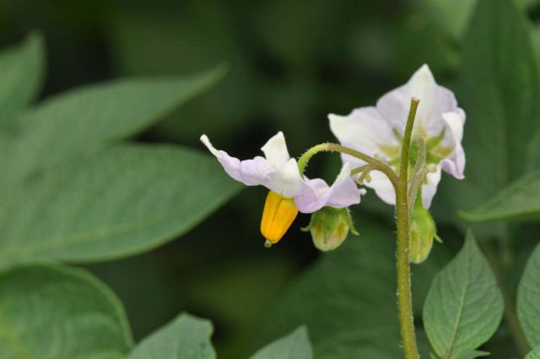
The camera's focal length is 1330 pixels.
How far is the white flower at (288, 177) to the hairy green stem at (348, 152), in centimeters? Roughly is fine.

It's about 1 centimeter.

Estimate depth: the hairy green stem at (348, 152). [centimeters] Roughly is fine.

I'd say 21 centimeters.

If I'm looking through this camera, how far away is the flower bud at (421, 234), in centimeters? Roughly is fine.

About 22 centimeters from the camera.

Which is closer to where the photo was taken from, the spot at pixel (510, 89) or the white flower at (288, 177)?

The white flower at (288, 177) is closest.

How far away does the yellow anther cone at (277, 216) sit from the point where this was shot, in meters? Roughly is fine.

That's 0.21 meters.

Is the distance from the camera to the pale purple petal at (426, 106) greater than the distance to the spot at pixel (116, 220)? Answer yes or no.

no

